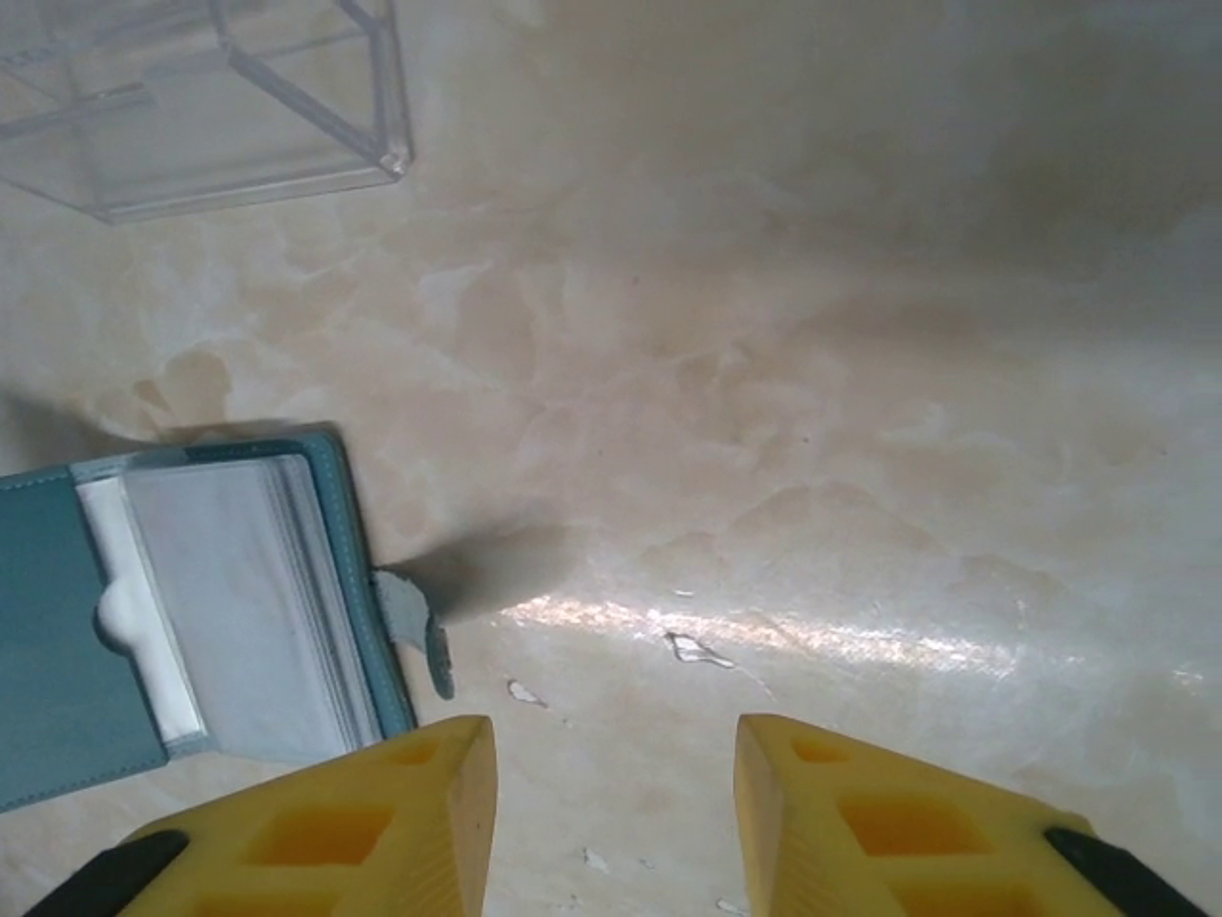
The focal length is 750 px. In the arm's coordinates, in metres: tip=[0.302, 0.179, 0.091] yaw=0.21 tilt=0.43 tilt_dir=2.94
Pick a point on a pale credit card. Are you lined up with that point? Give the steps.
Pale credit card: at (138, 608)
Spot straight below the gripper: (757, 529)
Gap right in the image ≈ -0.191 m
Gap up in the image ≈ -0.048 m
Image right, in the arm's axes = (cos(yaw), sin(yaw)) = (cos(0.21), sin(0.21)) = (0.978, 0.208)
Image up, in the arm's axes = (-sin(yaw), cos(yaw)) = (-0.208, 0.978)
Move = gap right × image right + gap up × image up = -0.191 × (0.978, 0.208) + (-0.048) × (-0.208, 0.978) = (-0.177, -0.087) m
Target = tip + move = (0.302, 0.179) + (-0.177, -0.087) = (0.125, 0.092) m
Length of the move = √((-0.177)² + (-0.087)²) = 0.197 m
Lined up (within 0.02 m)? 0.197 ≥ 0.02, so no
